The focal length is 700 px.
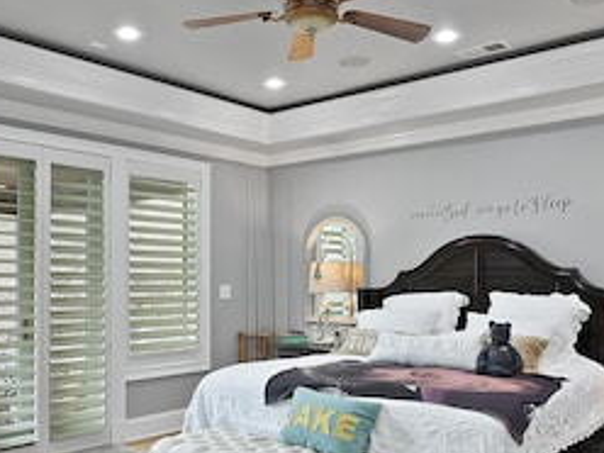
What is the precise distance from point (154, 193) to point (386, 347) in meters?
2.37

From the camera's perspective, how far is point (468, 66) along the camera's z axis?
16.6 feet

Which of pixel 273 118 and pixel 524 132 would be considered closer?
pixel 524 132

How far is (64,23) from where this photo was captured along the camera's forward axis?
4.17 meters

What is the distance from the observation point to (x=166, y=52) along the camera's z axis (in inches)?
186

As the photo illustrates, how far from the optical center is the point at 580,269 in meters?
4.89

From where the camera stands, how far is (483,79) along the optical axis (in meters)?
4.96

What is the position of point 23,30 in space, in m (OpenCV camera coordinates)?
(-1.72, -1.19, 4.30)

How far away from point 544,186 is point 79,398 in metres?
3.75

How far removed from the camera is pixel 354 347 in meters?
5.05

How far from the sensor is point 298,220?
262 inches

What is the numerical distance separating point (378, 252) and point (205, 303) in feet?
5.14

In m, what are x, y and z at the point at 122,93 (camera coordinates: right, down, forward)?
(-1.30, -0.94, 5.05)

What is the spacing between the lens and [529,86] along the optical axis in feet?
15.5

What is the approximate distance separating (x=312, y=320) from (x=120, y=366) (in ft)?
6.07

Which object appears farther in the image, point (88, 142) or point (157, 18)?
point (88, 142)

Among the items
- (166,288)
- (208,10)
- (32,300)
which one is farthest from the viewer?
(166,288)

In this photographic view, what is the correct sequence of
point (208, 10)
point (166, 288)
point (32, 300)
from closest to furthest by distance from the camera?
1. point (208, 10)
2. point (32, 300)
3. point (166, 288)

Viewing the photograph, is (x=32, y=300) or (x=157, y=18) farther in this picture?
(x=32, y=300)

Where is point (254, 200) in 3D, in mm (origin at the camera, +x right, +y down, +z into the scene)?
(-469, -229, 6717)

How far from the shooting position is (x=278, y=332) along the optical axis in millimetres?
6672

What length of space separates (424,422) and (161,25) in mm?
2728

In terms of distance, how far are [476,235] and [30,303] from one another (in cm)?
331
